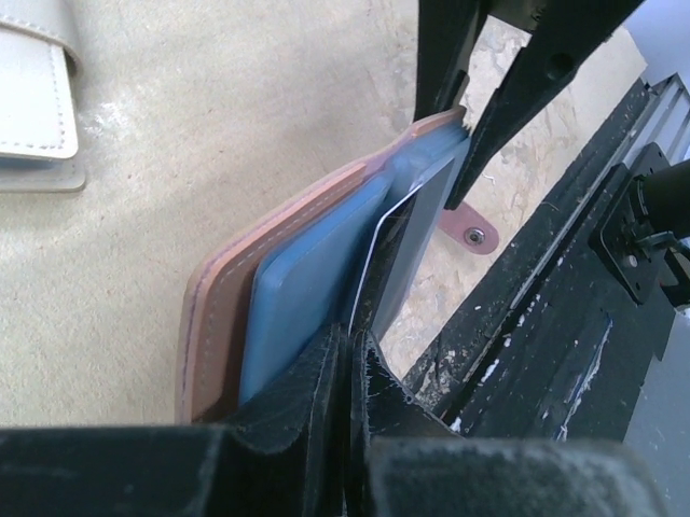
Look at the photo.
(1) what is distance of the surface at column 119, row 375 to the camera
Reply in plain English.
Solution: Close to 16.3 cm.
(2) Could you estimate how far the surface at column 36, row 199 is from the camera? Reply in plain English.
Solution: 16.5 cm or so.
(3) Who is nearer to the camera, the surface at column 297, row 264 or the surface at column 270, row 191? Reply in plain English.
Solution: Going with the surface at column 297, row 264.
